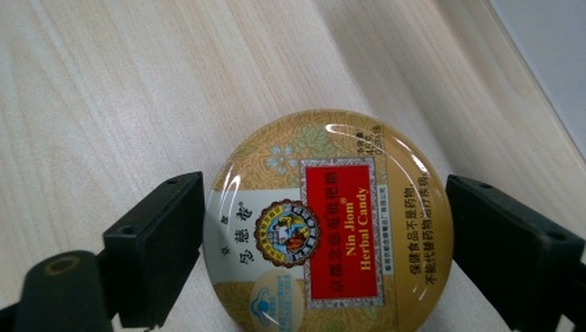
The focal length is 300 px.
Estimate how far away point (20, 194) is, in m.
0.105
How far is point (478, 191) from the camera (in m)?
0.075
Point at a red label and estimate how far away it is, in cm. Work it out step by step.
Position in the image: (343, 266)
Opposite edges: (337, 166), (344, 297)
Size in pixels = √((344 − 337)² + (297 − 166)²) = 131 px
Actual size ≈ 3.6 cm
Depth = focal length × actual size ÷ size in pixels = 300 × 3.6 ÷ 131 = 8.2 cm
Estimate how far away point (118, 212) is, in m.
0.105
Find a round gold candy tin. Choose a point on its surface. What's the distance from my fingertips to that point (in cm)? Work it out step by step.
Where the fingertips would meet: at (316, 188), depth ≈ 11.2 cm
Round gold candy tin: at (328, 245), depth ≈ 8.2 cm
Ahead = object depth − fingertip depth = 8.2 − 11.2 = -3.0 cm
Right of the fingertips ≈ 0.1 cm
Down from the fingertips ≈ 1.3 cm
Distance = √(ahead² + right² + down²) = √((-3.0)² + 0.1² + 1.3²) = 3.3 cm
